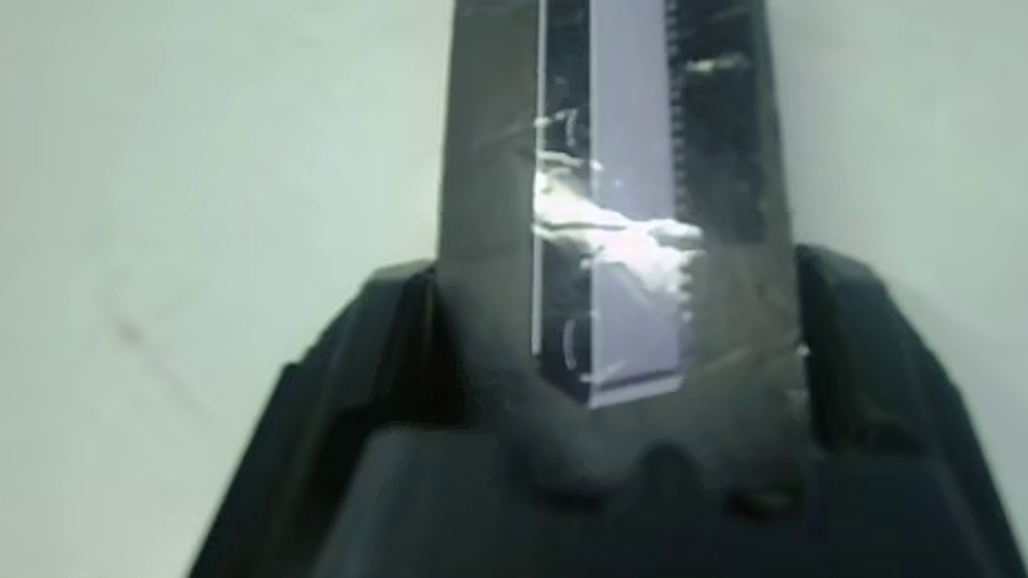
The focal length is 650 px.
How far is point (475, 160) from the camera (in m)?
0.100
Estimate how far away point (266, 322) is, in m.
0.129
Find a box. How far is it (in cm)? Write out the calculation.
Location: (614, 266)
Edges: (442, 206), (781, 165)
Span in the image = √((781 - 442)² + (206 - 165)²) = 341 px
Actual span ≈ 5.0 cm
Distance from the camera = focal length × actual span / span in the image = 650 × 5.0 / 341 = 9.5 cm
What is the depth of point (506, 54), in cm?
10.5
